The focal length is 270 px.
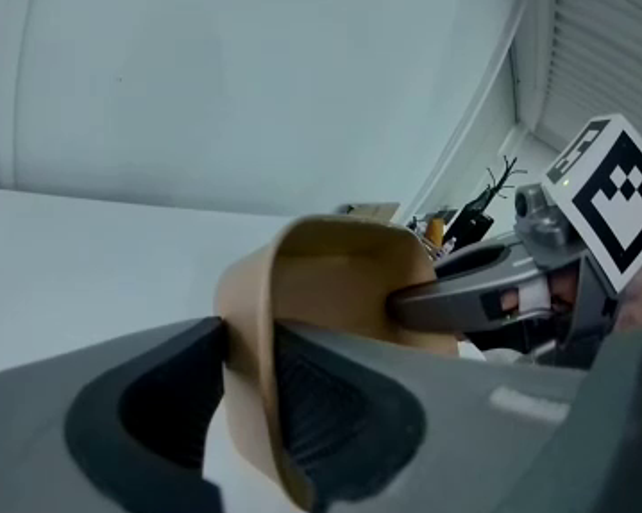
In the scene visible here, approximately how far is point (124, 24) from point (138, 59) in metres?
0.063

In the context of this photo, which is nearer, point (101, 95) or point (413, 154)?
point (101, 95)

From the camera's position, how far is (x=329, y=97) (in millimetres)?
628

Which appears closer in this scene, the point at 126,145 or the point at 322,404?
the point at 322,404

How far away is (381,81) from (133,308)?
0.852 metres

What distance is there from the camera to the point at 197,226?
462 millimetres

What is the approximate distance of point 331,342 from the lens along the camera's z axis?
9.0 centimetres

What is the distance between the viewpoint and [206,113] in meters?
0.434

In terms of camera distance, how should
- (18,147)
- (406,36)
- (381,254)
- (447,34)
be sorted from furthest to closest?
(447,34) → (406,36) → (18,147) → (381,254)

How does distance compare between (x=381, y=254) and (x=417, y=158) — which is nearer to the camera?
(x=381, y=254)

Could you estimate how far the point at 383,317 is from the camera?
0.198 m

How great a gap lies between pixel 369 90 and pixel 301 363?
0.823m

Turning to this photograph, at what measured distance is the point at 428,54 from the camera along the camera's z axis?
2.619 feet

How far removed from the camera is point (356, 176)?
99.8 centimetres

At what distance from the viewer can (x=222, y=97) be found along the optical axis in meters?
0.432

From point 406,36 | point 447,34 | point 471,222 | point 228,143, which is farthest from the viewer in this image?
point 471,222

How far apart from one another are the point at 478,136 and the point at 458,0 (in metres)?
2.081

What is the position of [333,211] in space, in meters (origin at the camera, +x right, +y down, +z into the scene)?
(0.052, -0.171, 1.062)

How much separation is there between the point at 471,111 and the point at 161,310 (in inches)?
71.22

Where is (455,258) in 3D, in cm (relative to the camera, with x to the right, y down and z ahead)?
(11.2, 0.5, 23.1)

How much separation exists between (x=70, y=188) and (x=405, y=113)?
107.9 cm

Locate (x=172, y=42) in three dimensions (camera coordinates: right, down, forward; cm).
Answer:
(-22.2, -34.3, 29.4)

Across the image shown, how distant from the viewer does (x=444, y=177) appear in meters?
2.456
